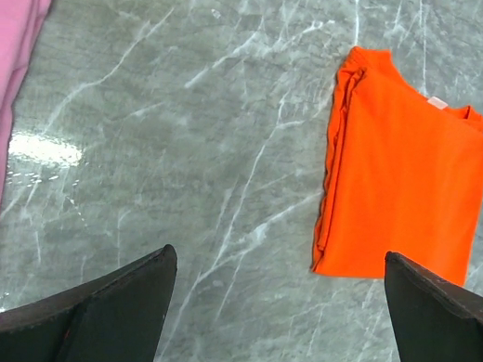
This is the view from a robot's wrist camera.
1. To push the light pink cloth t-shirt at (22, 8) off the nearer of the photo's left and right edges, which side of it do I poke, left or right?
right
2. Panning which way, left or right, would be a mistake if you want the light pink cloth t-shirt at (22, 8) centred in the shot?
right
